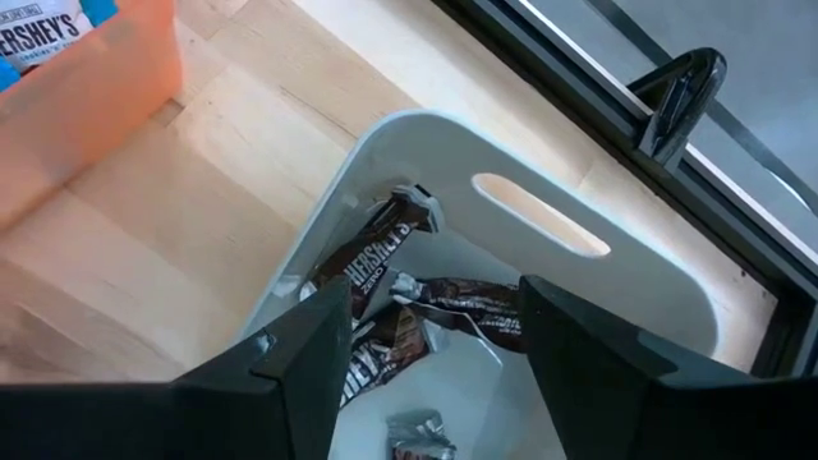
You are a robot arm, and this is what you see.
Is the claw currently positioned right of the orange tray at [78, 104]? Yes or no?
Yes

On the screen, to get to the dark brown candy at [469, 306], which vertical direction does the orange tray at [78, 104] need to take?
down

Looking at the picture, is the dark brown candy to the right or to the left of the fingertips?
right

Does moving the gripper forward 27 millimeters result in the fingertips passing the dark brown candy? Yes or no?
No

